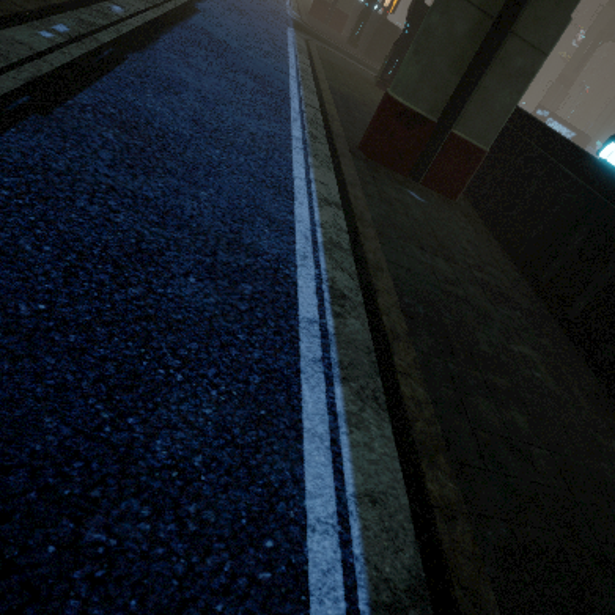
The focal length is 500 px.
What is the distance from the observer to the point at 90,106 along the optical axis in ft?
18.2

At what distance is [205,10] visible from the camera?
13.8 m

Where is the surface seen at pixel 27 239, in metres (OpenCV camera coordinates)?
(-1.73, -0.42, 3.42)

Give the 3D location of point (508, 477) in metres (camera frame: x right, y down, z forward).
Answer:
(1.49, 1.26, 3.53)

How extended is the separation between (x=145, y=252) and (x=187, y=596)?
249cm

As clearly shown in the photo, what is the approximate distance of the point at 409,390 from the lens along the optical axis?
3838 millimetres

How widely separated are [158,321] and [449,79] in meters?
7.42

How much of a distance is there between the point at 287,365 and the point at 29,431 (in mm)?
1569

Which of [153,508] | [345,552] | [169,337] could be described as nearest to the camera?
[153,508]

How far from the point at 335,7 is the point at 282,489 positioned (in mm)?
33729

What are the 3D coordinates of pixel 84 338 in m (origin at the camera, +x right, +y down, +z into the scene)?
(-1.21, 0.18, 2.94)

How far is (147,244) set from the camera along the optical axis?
395 centimetres

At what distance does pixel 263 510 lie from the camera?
8.22ft

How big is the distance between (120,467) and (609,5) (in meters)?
72.6

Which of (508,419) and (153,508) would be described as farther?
(508,419)

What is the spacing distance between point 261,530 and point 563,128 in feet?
193

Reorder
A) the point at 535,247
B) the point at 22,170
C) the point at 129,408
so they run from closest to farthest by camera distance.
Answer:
the point at 129,408
the point at 22,170
the point at 535,247

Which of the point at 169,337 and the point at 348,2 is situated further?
the point at 348,2

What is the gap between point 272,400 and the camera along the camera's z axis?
3163 mm

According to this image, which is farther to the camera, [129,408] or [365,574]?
[129,408]

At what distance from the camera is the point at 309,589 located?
7.43 feet

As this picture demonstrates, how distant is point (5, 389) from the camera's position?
2.50 metres

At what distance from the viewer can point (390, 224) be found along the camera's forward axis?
22.7 ft
